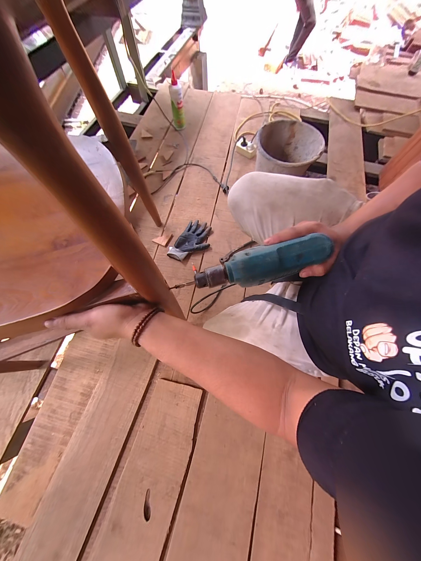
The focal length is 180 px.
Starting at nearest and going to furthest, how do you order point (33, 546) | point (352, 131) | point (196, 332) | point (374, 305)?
point (374, 305) → point (196, 332) → point (33, 546) → point (352, 131)

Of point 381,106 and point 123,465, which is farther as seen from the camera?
point 381,106

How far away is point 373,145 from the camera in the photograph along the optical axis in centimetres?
97.4

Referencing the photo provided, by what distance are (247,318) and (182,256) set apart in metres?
0.394

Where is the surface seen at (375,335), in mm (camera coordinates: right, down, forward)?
(150, 50, 164)

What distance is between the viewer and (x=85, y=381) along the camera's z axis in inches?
23.10

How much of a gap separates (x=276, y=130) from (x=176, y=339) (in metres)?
0.958

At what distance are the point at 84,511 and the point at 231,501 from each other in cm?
37.9

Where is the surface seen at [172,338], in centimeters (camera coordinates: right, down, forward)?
(-5.3, 8.0, 24.7)

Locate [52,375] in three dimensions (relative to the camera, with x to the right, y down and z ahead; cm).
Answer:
(-52.6, 31.5, 59.9)

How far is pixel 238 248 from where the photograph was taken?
762 mm

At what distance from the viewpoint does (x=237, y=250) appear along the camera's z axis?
2.491ft

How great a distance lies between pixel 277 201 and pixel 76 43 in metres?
0.395

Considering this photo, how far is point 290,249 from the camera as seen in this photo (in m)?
0.272

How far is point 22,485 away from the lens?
1.597 feet

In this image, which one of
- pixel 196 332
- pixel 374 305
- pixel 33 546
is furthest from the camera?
pixel 33 546

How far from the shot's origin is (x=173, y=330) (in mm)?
255

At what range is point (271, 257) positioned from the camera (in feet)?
0.870

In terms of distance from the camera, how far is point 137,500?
474 mm

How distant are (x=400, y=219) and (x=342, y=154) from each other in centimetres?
105.8

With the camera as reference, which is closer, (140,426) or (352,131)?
(140,426)

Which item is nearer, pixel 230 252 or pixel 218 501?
pixel 218 501

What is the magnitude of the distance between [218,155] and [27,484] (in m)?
1.445
